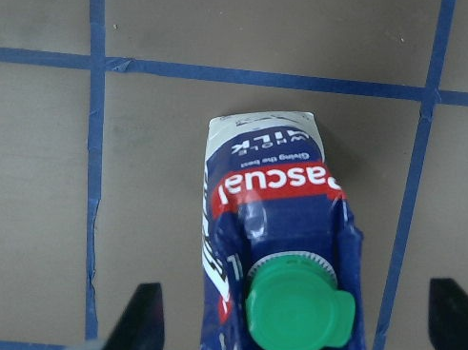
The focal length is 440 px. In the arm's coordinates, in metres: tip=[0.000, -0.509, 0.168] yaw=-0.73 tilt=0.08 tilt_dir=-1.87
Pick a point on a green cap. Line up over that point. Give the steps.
Green cap: at (297, 310)
Spot straight below the gripper: (292, 290)
Error right in the picture ~ -0.001 m
Error up in the picture ~ 0.004 m
Picture right, in the arm's axes = (cos(yaw), sin(yaw)) = (cos(-0.73), sin(-0.73)) = (0.745, -0.667)
Picture up, in the arm's axes = (-sin(yaw), cos(yaw)) = (0.667, 0.745)
Move = error right * picture right + error up * picture up = -0.001 * (0.745, -0.667) + 0.004 * (0.667, 0.745) = (0.002, 0.004) m
New position = tip + move = (0.000, -0.509) + (0.002, 0.004) = (0.002, -0.505) m
Length of the move = sqrt(0.002**2 + 0.004**2) = 0.004 m
Already lined up (within 0.02 m)? 0.004 < 0.02, so yes
